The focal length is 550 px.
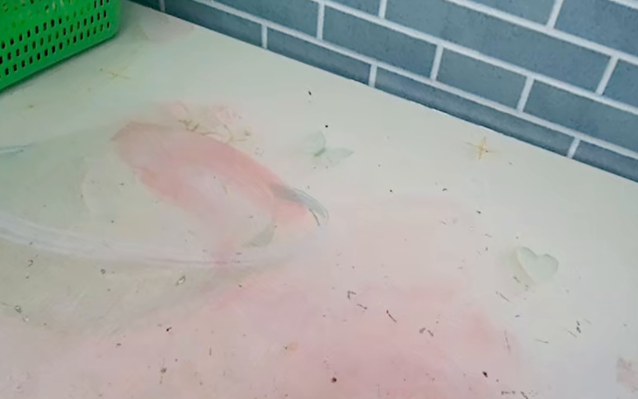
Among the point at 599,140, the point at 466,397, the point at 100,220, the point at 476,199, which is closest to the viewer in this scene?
the point at 466,397

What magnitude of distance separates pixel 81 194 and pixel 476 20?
36.1cm

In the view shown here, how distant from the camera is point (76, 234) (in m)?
0.394

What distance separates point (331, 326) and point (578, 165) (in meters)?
0.300

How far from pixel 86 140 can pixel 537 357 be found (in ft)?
1.219

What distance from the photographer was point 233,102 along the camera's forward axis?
1.713 feet

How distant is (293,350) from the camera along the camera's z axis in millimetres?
341

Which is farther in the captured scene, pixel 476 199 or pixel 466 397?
pixel 476 199

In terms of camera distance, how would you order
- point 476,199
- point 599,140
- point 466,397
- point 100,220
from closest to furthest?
point 466,397 → point 100,220 → point 476,199 → point 599,140

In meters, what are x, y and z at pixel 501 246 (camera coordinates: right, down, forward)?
(0.146, 0.035, 0.423)

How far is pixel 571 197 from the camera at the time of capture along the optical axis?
18.58 inches

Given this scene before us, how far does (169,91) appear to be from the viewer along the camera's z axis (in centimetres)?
52.3

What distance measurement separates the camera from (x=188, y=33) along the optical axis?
1.965ft

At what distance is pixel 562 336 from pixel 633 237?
0.458 feet

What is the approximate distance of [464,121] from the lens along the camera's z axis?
538mm

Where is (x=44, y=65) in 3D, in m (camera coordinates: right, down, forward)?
(-0.227, -0.102, 0.513)

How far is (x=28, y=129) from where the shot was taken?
18.37 inches

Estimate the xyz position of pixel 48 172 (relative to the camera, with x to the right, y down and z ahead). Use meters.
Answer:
(-0.192, -0.016, 0.434)

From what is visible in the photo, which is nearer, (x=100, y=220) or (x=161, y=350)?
(x=161, y=350)

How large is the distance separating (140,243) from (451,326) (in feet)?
0.711

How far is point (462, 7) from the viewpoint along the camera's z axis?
51.3 centimetres

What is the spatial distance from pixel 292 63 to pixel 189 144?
157 millimetres

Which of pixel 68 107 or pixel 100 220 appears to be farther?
pixel 68 107
